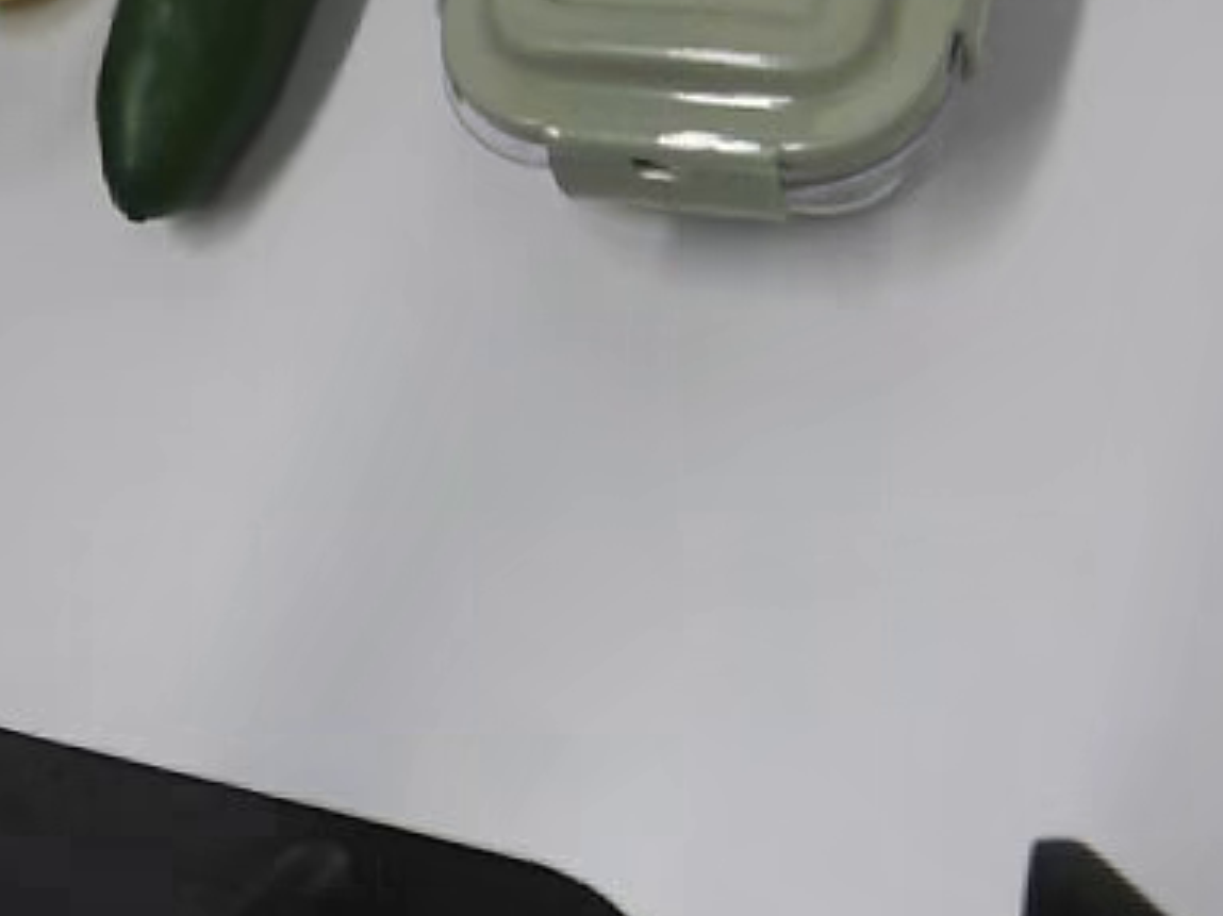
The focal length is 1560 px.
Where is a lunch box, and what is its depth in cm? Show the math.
Location: (704, 46)
Edges: (445, 70), (969, 70)
Apparent size = 969 - 445 = 524 px
Real size: about 9.9 cm
Distance = focal length * real size / apparent size = 1560 * 9.9 / 524 = 29.5 cm
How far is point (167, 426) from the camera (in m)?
0.364
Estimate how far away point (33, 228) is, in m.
0.382
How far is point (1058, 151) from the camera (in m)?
0.331
